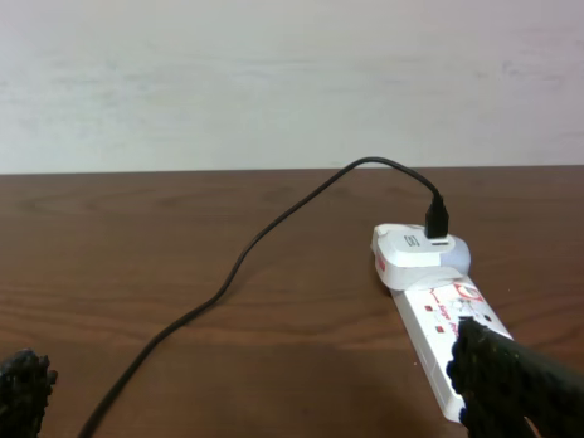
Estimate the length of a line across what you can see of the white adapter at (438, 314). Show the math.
Actual size ~ 6.4 cm
Endpoints: (406, 329), (482, 294)
Size in pixels = sqrt((482 - 406)**2 + (329 - 294)**2) = 84 px
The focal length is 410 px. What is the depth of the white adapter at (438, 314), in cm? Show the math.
Distance = focal length * actual size / size in pixels = 410 * 6.4 / 84 = 31.2 cm
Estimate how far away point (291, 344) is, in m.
0.318
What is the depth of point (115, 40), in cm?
53.0
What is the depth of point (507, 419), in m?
0.078
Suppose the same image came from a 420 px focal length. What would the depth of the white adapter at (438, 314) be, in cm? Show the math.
Distance = focal length * actual size / size in pixels = 420 * 6.4 / 84 = 32.0 cm
